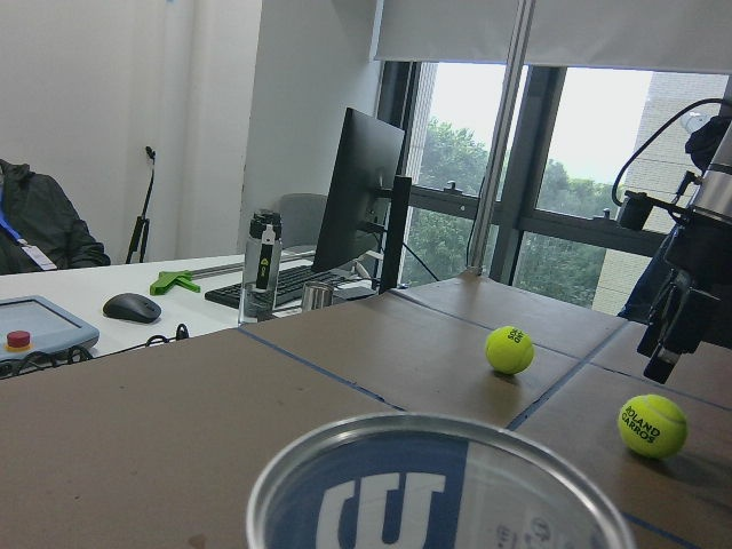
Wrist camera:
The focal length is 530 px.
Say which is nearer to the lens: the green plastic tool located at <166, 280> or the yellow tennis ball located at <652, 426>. Closer: the yellow tennis ball
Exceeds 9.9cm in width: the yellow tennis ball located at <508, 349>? no
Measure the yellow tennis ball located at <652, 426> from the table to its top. Its top is 6.2cm up.
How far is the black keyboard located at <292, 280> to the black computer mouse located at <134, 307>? Roughly 47.0cm in a straight line.
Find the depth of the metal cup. That's 98.9cm.
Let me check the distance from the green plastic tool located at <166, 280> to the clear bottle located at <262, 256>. My estimate is 35.1cm.
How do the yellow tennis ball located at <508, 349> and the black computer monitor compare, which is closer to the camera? It looks like the yellow tennis ball is nearer.
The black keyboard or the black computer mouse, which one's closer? The black computer mouse is the nearer one.
